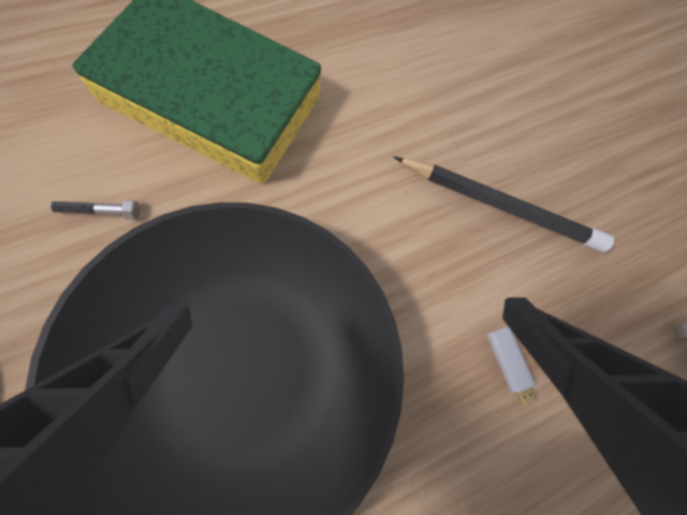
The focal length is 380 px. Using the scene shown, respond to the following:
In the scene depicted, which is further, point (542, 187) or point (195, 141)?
point (542, 187)

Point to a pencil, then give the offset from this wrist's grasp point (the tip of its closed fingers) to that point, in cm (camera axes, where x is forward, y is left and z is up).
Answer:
[511,205], offset (11.4, -9.6, 4.5)

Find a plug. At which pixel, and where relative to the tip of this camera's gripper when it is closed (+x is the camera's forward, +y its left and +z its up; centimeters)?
(512, 364), offset (9.0, -8.6, -4.0)

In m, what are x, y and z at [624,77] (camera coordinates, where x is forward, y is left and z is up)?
(0.274, -0.201, 0.129)

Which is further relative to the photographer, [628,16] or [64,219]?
[628,16]

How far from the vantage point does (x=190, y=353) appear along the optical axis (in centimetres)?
18.2

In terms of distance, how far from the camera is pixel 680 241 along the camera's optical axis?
0.24m

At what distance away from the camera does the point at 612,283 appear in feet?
0.74

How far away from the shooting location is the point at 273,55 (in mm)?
209

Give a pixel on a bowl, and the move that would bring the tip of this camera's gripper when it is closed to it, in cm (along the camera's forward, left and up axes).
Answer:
(247,367), offset (7.7, 4.7, -3.8)

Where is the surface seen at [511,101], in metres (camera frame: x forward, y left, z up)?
(0.255, -0.112, 0.104)

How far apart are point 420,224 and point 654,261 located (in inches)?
5.79

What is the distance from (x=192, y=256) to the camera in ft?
0.61

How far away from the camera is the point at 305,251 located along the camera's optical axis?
18.7 centimetres

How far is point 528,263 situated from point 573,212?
4.8 centimetres

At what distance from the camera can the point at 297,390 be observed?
183 millimetres

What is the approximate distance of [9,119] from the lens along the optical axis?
0.21 m

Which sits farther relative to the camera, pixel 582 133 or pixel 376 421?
pixel 582 133

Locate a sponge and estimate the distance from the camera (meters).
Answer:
(203,82), 0.199 meters

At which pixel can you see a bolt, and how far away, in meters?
(99, 208), 0.194 meters

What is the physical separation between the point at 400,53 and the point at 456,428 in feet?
0.76

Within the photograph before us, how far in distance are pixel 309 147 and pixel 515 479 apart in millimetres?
207
